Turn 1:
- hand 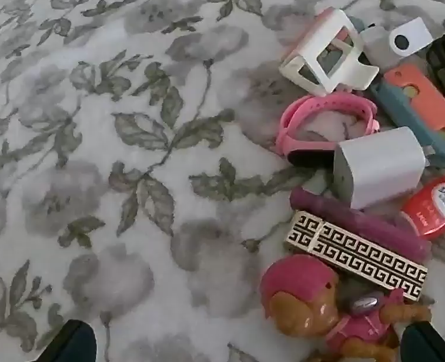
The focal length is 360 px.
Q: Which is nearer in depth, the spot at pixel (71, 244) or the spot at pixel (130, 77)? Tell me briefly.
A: Going with the spot at pixel (71, 244).
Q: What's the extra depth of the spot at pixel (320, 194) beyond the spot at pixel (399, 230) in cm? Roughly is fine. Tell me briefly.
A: I'd say 4 cm.
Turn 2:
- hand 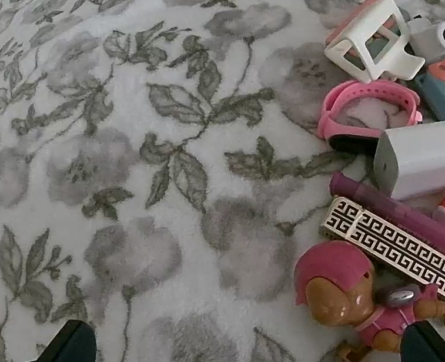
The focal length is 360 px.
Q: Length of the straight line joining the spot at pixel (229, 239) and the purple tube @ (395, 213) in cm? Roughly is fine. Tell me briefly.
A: Estimated: 9 cm.
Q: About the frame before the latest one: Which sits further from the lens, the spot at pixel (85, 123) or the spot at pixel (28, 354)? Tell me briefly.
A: The spot at pixel (85, 123) sits farther back.
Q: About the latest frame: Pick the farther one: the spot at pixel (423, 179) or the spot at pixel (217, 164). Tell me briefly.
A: The spot at pixel (217, 164) is the more distant one.
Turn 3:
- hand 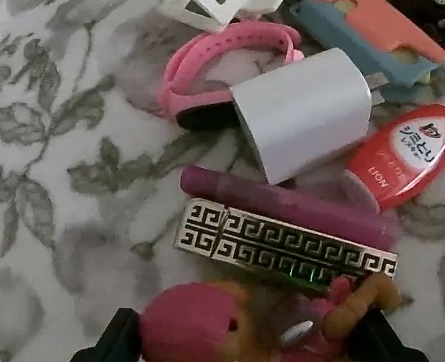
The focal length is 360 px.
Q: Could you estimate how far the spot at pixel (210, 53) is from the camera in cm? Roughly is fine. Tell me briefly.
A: 17 cm or so.
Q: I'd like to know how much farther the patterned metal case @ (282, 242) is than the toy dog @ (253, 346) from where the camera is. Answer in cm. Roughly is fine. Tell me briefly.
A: 2 cm, approximately.
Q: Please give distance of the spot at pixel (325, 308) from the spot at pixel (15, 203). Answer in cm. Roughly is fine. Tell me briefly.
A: About 16 cm, straight-line.
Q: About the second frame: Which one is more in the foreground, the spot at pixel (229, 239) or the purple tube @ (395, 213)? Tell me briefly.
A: Looks like the purple tube @ (395, 213).
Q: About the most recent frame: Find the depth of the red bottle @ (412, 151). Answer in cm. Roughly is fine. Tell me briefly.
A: 12 cm or so.
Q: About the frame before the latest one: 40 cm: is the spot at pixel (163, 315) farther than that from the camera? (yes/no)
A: No
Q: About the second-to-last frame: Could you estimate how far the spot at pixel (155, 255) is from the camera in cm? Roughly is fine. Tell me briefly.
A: Close to 21 cm.
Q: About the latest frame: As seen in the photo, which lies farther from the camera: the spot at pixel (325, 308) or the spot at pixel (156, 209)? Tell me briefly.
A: The spot at pixel (156, 209) sits farther back.
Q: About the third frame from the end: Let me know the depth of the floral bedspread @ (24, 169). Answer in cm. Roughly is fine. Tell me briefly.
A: It's roughly 27 cm from the lens.
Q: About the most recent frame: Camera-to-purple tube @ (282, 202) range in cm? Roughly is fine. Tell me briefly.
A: The depth is 13 cm.
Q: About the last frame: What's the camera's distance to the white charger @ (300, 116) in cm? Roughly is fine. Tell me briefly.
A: Approximately 11 cm.
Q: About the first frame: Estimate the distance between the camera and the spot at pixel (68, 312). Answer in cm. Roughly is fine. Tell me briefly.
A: It's about 21 cm away.
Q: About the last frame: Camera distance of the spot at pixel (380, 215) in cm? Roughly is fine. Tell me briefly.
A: Its depth is about 12 cm.
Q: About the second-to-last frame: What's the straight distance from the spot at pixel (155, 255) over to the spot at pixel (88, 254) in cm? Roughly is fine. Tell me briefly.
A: Best guess: 5 cm.
